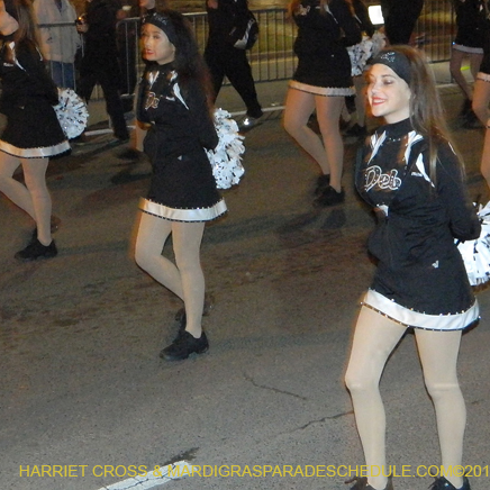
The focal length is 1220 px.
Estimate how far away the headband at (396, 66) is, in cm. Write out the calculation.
Opposite edges: (369, 59), (411, 81)
Physical size across the view ≈ 15.7 cm
Apparent size = sqrt((411 - 369)^2 + (81 - 59)^2) = 47 px
Distance from the camera = focal length * physical size / apparent size = 1220 * 15.7 / 47 = 407.5 cm
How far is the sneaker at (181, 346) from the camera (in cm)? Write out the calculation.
Opposite edges: (160, 354), (207, 338)
Physical size across the view ≈ 23.7 cm
Apparent size = sqrt((207 - 160)^2 + (354 - 338)^2) = 50 px
Distance from the camera = focal length * physical size / apparent size = 1220 * 23.7 / 50 = 578.3 cm
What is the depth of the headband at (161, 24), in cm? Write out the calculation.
Opposite edges: (145, 15), (177, 38)
Physical size across the view ≈ 17.4 cm
Apparent size = sqrt((177 - 145)^2 + (38 - 15)^2) = 39 px
Distance from the camera = focal length * physical size / apparent size = 1220 * 17.4 / 39 = 544.3 cm
